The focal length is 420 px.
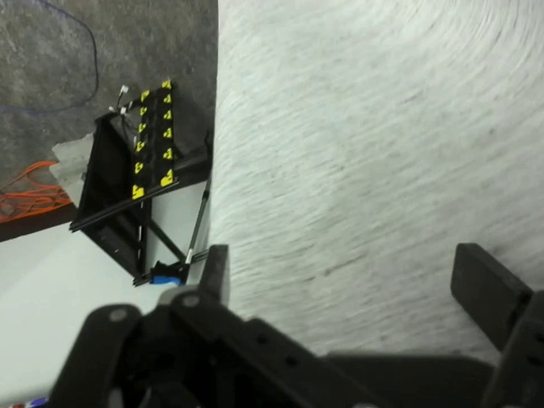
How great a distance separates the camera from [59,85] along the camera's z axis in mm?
1545

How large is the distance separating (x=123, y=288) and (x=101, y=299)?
90mm

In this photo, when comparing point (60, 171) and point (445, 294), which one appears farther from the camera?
point (60, 171)

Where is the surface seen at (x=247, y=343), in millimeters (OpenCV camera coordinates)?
(-5, 30, 90)

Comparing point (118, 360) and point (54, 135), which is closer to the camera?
point (118, 360)

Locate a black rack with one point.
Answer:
(113, 170)

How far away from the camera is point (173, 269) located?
1.516 m

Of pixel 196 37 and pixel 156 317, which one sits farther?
pixel 196 37

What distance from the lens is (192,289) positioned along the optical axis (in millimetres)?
120

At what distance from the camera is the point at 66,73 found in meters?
1.522

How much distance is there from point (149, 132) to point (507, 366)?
152.0 cm

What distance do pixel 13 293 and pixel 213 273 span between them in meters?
1.858

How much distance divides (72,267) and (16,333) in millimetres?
302

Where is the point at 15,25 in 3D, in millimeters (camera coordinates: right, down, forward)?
(-866, -604, 1383)

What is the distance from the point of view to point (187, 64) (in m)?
1.591

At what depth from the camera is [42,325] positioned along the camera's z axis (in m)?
1.514

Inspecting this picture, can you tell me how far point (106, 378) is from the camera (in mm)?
85

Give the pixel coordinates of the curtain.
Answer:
(393, 130)

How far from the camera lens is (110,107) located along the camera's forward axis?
5.388ft
